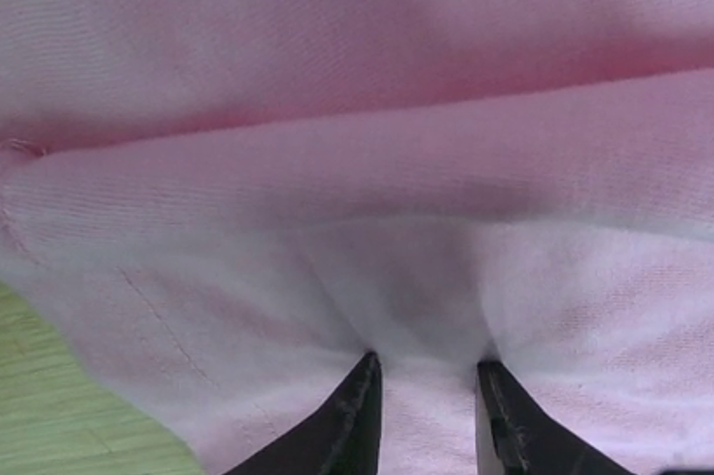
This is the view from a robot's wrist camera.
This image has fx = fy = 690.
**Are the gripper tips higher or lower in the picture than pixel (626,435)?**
Higher.

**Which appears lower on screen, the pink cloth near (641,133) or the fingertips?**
The fingertips.

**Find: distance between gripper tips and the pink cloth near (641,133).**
Approximately 68 mm.

